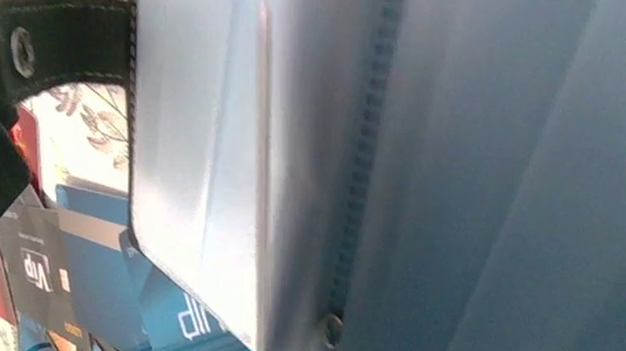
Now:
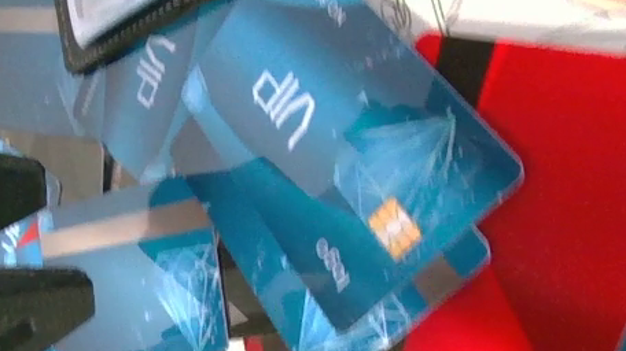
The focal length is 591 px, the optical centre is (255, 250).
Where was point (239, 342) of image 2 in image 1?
out of view
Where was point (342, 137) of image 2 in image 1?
out of view
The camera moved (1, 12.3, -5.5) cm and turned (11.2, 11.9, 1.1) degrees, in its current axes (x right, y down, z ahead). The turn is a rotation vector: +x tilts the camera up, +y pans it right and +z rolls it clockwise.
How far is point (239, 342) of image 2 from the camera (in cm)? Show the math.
Match in image 1: out of view, so can't triangulate
Depth ≈ 16.6 cm
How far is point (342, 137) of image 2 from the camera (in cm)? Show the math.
Match in image 1: out of view, so can't triangulate
Depth ≈ 13.3 cm
